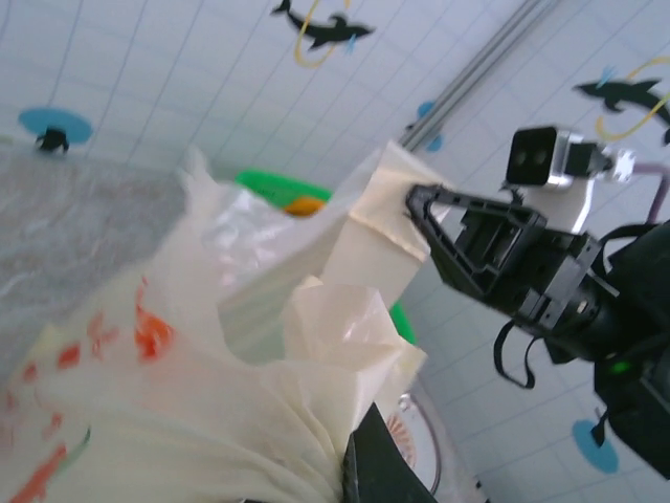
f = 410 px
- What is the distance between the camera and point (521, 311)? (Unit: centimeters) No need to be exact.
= 23
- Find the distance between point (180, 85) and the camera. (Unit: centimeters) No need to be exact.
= 62
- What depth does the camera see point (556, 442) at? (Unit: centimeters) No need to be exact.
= 69
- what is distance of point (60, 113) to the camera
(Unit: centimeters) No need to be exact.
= 58
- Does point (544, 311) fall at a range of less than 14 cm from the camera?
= No.
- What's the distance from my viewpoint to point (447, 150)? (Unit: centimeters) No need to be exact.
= 88
